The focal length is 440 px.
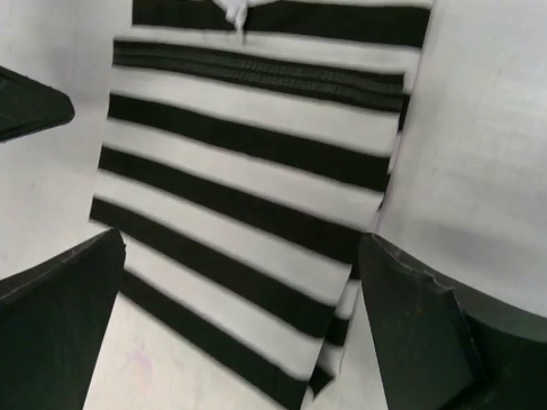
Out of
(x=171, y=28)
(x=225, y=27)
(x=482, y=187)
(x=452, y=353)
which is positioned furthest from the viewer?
(x=171, y=28)

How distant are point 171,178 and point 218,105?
6.2cm

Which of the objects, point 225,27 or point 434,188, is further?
point 225,27

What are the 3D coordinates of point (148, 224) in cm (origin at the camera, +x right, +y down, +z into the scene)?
(-9.0, 1.4, 31.6)

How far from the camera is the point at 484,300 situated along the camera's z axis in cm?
9.1

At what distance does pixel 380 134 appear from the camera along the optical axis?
0.729 ft

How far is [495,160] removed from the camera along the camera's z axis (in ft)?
0.647

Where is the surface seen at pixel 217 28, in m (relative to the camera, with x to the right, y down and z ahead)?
(-0.035, -0.111, 0.272)

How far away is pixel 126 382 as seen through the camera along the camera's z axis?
344 millimetres

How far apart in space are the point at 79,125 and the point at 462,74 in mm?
291

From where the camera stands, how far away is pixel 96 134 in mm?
345

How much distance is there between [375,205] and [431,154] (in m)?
0.037

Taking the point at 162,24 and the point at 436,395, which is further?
the point at 162,24

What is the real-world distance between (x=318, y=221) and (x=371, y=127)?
0.058m

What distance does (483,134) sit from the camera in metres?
0.199

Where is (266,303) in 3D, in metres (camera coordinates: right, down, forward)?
(-0.004, 0.059, 0.265)

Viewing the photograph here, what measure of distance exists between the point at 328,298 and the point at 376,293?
0.115 m

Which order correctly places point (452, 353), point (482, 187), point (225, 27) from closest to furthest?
point (452, 353), point (482, 187), point (225, 27)

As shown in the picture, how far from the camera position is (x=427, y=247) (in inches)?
8.48

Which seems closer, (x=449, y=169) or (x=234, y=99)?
(x=449, y=169)

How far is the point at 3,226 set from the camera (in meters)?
0.432

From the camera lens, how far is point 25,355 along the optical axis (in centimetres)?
8.7
